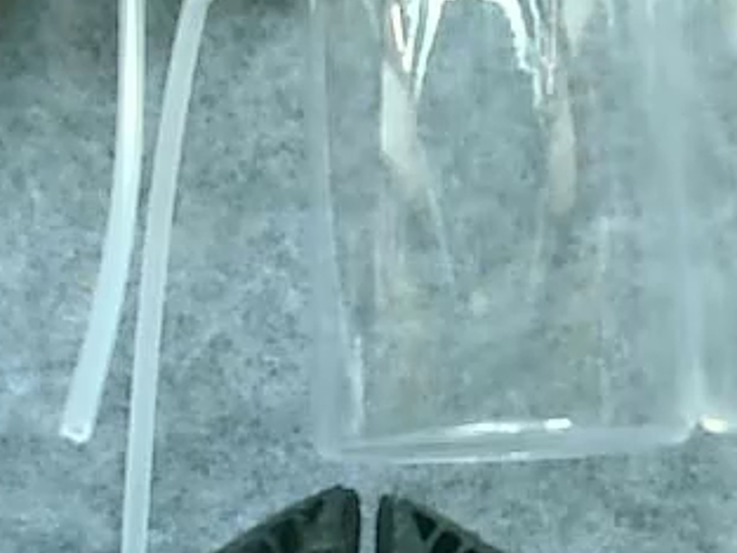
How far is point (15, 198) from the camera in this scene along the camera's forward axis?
148mm

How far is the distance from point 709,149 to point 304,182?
5.5 centimetres

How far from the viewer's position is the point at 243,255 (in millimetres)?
144

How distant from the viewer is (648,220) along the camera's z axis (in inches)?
5.51

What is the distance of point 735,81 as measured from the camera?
0.142 meters

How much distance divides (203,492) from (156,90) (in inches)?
2.18

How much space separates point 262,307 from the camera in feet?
0.468

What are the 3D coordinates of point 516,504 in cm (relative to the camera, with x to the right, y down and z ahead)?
(1.9, 2.9, 13.5)

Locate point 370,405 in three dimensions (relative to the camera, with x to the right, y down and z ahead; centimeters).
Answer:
(0.0, 1.7, 13.9)

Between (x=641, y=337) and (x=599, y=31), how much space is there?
0.043 m

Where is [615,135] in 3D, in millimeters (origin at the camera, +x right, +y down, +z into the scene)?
(33, -19, 142)

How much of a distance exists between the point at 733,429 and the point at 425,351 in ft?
0.136

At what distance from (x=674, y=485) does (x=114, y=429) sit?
73mm

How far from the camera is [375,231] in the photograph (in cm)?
14.3

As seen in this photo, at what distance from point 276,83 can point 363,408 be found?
46 mm

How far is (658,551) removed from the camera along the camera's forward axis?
0.132m

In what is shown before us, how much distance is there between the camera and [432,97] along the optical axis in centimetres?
14.6

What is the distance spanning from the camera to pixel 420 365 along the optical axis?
0.457 ft
